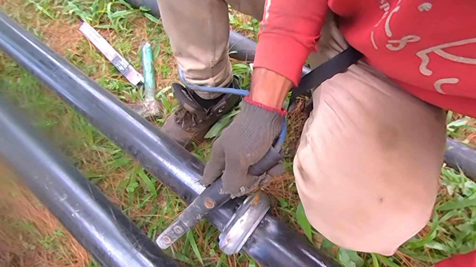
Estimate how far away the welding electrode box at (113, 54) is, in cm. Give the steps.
Edge pixels: (81, 24), (141, 84)
Actual size ≈ 27.9 cm
Size in pixels = √((141 − 81)² + (84 − 24)²) = 85 px
Focal length ≈ 240 px
Depth = focal length × actual size / size in pixels = 240 × 27.9 / 85 = 78.8 cm
